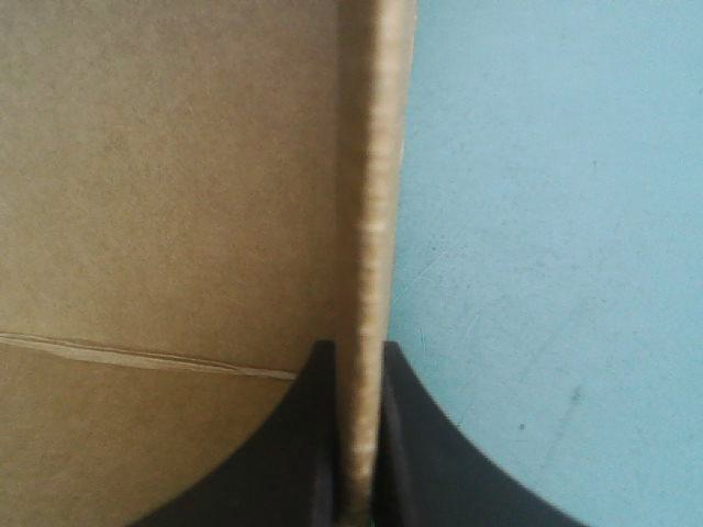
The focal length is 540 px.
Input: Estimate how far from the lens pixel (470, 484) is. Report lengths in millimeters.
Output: Approximately 69 mm.
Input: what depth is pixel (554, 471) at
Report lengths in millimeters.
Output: 320 mm.
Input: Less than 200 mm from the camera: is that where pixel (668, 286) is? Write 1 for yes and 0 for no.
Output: 0
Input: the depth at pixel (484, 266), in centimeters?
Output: The depth is 34.2 cm.
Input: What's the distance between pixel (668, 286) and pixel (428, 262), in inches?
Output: Best guess: 5.8 in.
